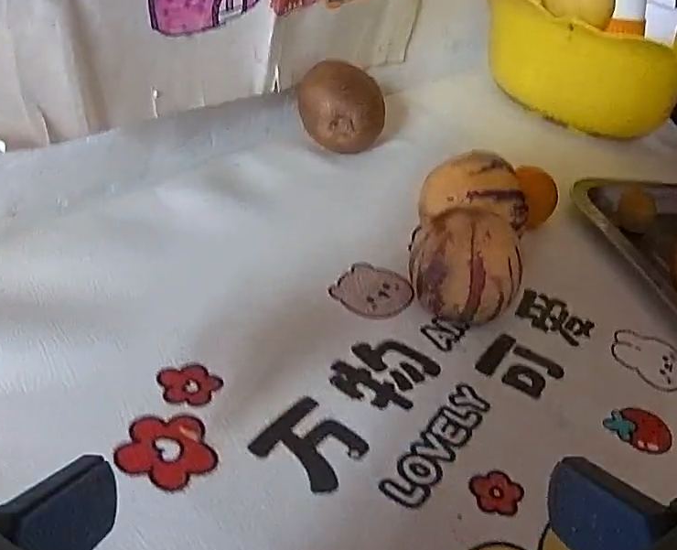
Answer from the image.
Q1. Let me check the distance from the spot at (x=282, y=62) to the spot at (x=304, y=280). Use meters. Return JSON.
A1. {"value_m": 0.151}

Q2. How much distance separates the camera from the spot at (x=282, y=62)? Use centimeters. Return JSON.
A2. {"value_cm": 37.3}

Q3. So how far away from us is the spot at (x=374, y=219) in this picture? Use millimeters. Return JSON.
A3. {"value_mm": 346}

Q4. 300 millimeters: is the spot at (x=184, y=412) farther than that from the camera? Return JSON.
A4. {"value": false}

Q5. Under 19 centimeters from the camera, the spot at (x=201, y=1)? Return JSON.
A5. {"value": false}

